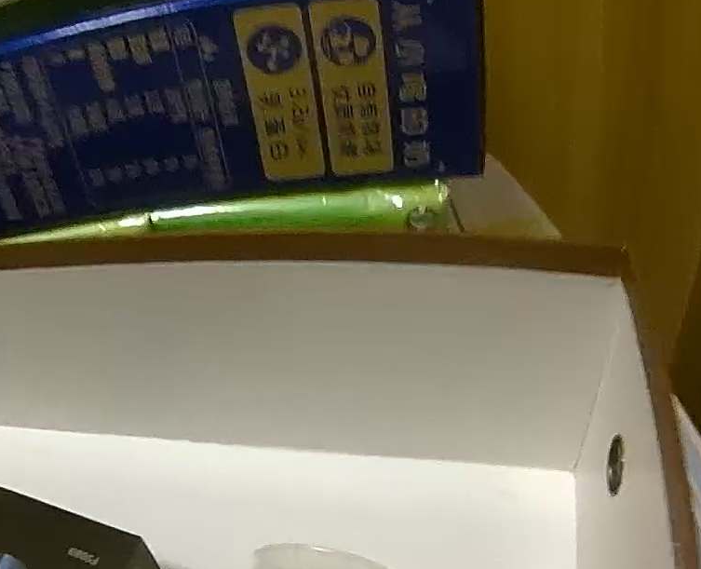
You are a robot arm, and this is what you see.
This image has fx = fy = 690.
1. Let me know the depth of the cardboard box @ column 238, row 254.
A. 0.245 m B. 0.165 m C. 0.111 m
A
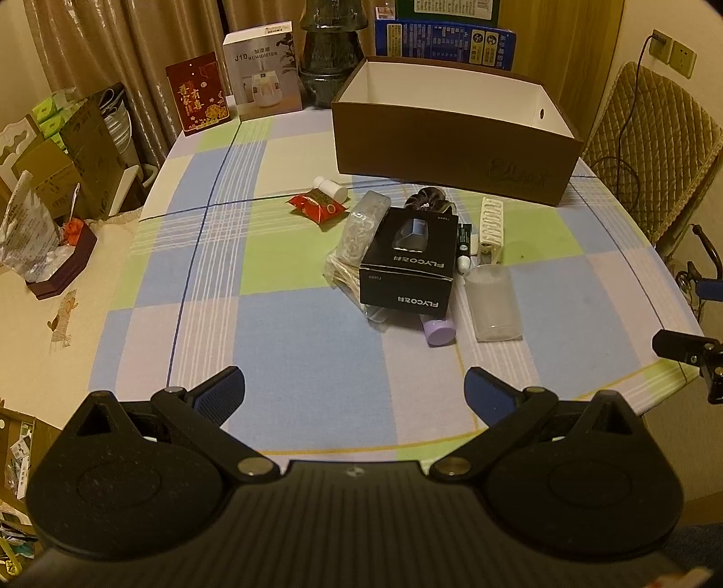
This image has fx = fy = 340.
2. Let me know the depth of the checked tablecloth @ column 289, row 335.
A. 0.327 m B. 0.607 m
A
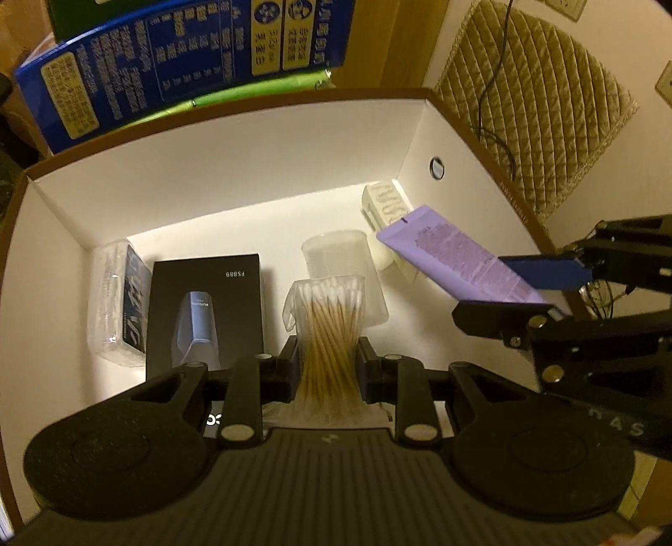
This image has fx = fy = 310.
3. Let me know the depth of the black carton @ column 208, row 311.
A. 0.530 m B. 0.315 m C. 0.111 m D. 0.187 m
D
